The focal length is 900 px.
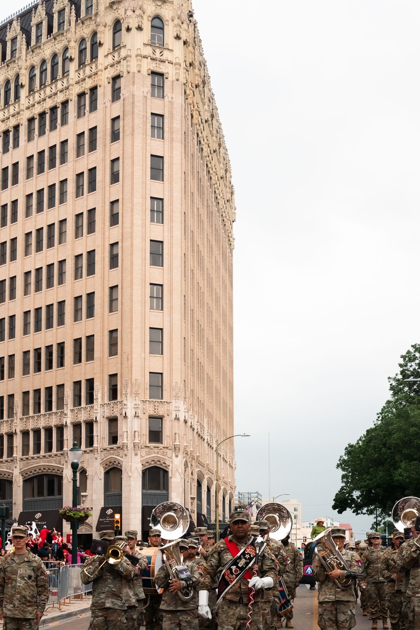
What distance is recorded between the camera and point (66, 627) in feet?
64.2

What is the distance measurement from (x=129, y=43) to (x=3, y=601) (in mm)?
52337

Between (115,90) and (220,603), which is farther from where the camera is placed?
(115,90)

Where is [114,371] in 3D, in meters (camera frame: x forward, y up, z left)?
(54.95, -3.44, 5.80)

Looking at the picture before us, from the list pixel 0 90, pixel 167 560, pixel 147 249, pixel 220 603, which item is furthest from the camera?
pixel 0 90

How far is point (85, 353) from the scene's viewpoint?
56.9 metres

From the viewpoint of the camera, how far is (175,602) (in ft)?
38.0

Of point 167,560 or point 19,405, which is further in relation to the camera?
point 19,405

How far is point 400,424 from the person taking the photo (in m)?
54.5

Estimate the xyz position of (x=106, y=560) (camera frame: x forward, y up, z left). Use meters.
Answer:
(11.46, -3.15, 1.33)

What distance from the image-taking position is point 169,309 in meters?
55.6

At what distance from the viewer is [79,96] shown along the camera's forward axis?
201 ft

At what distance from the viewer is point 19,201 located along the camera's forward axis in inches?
2518

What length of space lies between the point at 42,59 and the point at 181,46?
35.8 ft

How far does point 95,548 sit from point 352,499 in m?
36.8

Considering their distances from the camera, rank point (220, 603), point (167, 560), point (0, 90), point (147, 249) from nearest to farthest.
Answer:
1. point (220, 603)
2. point (167, 560)
3. point (147, 249)
4. point (0, 90)

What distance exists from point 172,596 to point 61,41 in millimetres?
57150

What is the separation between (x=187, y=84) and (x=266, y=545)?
2130 inches

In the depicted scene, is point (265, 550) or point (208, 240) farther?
point (208, 240)

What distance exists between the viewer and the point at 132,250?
181ft

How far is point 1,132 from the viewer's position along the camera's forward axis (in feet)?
218

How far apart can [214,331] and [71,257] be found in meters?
18.7

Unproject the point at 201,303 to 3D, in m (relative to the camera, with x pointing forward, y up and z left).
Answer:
(66.99, 0.82, 0.60)
